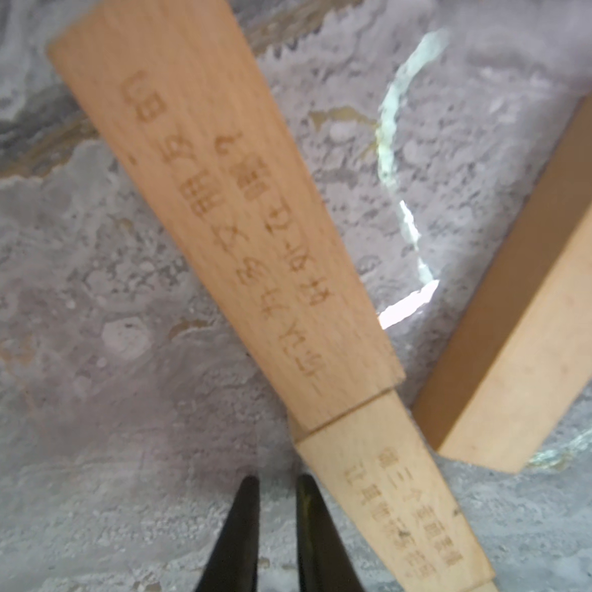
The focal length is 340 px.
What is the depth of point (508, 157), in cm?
6.9
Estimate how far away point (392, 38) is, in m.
0.060
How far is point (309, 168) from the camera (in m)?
0.067
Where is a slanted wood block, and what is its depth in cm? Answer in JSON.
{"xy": [368, 458], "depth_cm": 7.7}
